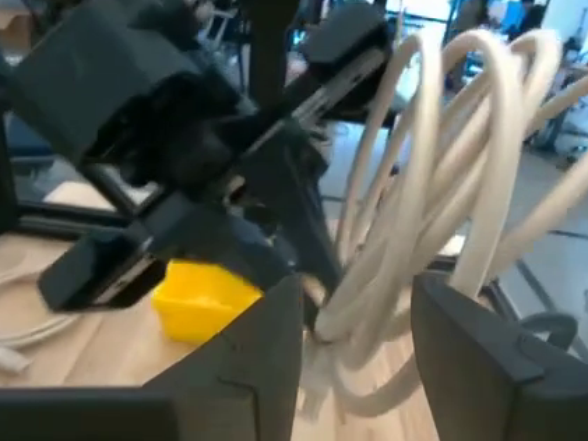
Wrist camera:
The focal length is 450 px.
* **depth of the point at x=323, y=438:** 440mm.
* **camera depth of the point at x=310, y=49:** 174mm.
* **sensor-to-point at x=280, y=141 distance:** 174mm.
* **depth reading for the point at x=454, y=366:** 79mm.
* **distance camera to the point at x=443, y=165:** 110mm.
* **the point at x=476, y=194 compared to the point at x=366, y=103, nearer:** The point at x=476, y=194.
* **3D dist the point at x=476, y=194 to the point at x=310, y=49:** 100mm.
